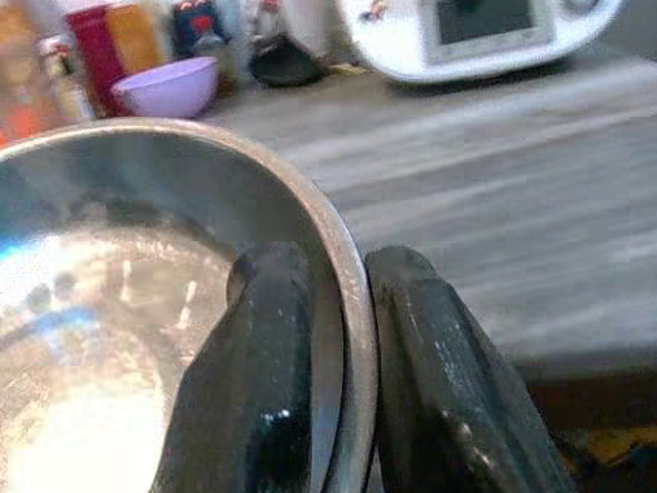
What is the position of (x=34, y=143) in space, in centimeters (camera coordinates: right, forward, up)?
(-9.0, 15.5, 3.1)

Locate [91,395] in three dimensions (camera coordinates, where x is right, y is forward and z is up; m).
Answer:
(-0.062, 0.133, -0.039)

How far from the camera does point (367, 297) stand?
0.089m

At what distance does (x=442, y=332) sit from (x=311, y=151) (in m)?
0.413

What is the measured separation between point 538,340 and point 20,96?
22.45 inches

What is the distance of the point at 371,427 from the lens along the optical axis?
7.3 centimetres

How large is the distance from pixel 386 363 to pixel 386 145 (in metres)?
0.380

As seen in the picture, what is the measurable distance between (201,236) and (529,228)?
19.0 cm

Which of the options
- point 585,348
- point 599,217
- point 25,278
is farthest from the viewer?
point 599,217

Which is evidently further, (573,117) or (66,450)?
(573,117)

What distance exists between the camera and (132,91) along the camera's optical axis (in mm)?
651

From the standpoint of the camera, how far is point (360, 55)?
22.00 inches

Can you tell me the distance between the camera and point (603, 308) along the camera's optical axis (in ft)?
0.714

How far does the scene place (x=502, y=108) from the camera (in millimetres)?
465

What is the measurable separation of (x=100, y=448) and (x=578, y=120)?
39.8cm

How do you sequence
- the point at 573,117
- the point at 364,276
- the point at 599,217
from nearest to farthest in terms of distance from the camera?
the point at 364,276
the point at 599,217
the point at 573,117

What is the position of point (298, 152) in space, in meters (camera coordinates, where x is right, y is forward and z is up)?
(-0.027, 0.475, 0.085)

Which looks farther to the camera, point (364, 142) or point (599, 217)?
point (364, 142)

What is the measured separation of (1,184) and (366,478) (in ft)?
0.479

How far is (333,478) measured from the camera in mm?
70

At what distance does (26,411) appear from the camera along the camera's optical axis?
0.435 ft

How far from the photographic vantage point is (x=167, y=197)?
0.158m

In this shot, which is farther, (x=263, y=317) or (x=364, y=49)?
(x=364, y=49)
